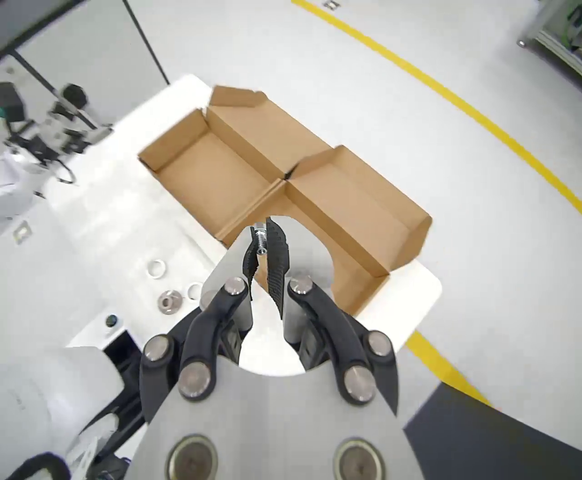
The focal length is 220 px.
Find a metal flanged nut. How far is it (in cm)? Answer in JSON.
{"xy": [169, 301], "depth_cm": 49.6}
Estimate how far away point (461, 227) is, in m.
1.250
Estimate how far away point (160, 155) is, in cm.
58.8
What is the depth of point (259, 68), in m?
1.608
